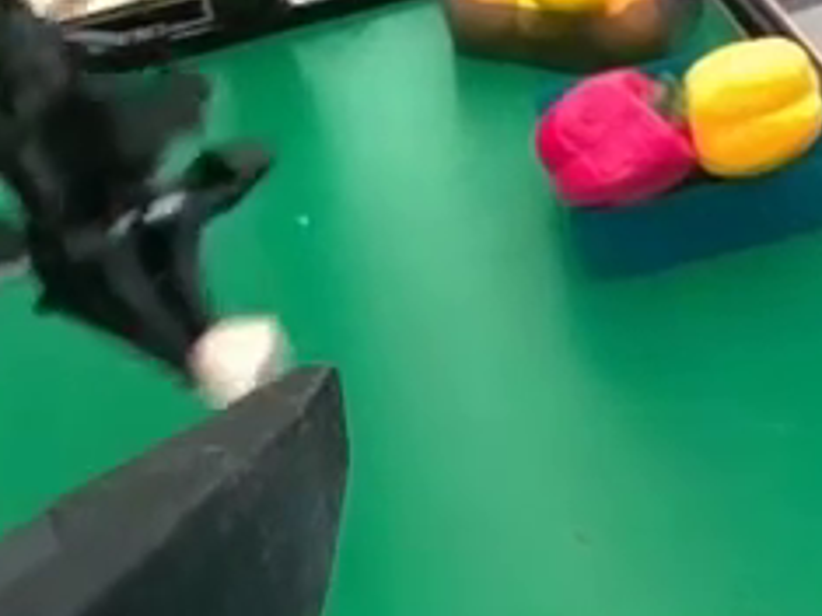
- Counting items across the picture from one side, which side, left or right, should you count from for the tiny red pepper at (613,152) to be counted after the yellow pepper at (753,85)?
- right
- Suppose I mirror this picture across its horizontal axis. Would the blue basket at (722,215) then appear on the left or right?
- right
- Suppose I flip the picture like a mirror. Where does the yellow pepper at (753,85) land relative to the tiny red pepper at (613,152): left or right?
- left
